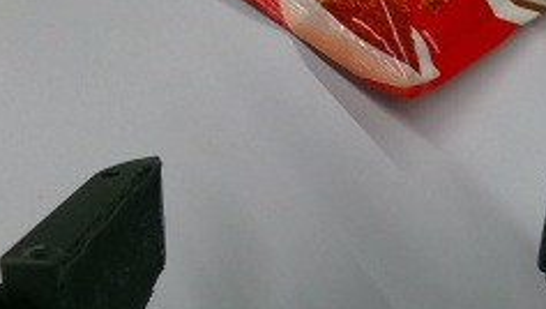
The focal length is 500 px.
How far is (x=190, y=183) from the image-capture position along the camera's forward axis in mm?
160

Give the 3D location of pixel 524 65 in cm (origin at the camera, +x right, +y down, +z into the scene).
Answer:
(9.4, -3.3, 18.2)

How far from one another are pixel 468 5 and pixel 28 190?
0.165 metres

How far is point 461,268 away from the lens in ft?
0.459

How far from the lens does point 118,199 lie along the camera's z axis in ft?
0.263

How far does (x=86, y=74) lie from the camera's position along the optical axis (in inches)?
7.37

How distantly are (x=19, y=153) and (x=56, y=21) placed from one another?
6.2 centimetres

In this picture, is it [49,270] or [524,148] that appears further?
[524,148]

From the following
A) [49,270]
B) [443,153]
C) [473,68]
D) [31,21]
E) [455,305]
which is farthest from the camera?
[31,21]

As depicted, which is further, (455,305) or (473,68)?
(473,68)

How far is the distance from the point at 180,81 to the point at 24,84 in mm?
57

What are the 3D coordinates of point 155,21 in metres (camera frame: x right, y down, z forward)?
(-0.046, -0.053, 0.201)

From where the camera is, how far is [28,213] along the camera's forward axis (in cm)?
15.8

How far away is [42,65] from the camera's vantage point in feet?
0.625

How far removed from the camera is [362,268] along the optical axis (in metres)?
0.142

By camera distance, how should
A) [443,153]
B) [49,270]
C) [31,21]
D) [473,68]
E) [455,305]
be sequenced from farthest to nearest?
[31,21] > [473,68] > [443,153] > [455,305] > [49,270]

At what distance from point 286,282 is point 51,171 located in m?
0.084

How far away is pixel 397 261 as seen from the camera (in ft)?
0.466

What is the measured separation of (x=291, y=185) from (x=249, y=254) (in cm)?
2.6

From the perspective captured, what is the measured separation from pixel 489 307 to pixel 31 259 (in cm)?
11.7

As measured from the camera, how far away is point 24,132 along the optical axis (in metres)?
0.174

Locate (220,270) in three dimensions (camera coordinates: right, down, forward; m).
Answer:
(-0.015, 0.033, 0.144)

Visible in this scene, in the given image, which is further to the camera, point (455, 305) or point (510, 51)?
point (510, 51)
